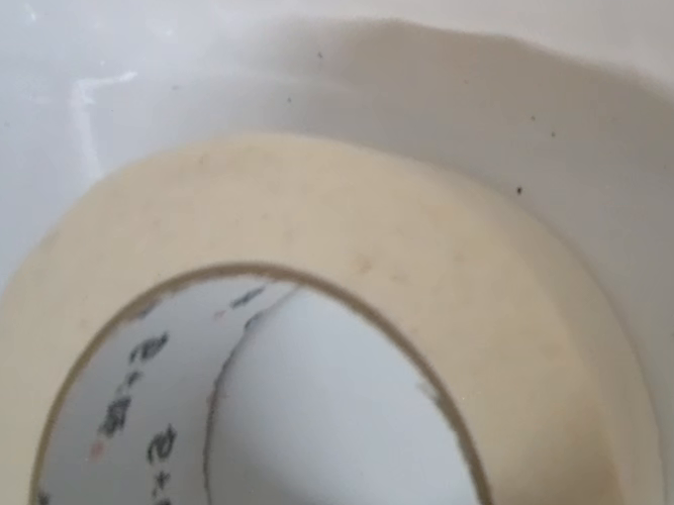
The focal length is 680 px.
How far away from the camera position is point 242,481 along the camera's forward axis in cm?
15.6

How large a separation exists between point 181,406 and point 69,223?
4.0cm

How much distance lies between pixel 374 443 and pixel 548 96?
0.238ft

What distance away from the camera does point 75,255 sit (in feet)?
0.420

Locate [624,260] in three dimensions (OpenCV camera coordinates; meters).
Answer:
(0.051, 0.001, 0.114)

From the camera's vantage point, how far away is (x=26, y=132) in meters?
0.189

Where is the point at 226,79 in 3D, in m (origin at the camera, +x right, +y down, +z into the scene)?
(-0.020, -0.033, 0.151)

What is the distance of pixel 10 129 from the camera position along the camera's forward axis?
0.631 ft

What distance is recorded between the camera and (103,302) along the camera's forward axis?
12.5cm

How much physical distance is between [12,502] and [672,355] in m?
0.110

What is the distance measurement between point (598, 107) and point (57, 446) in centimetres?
10.3

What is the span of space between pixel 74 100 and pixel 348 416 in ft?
0.306

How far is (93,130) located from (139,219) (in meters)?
0.064

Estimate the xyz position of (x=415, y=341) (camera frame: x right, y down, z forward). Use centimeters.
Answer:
(1.1, 1.1, 9.2)

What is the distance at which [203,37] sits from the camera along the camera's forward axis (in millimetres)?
151

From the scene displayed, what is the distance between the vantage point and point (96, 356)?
0.127 m

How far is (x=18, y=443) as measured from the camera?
0.132 metres

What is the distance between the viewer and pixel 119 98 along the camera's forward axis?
17.2 centimetres
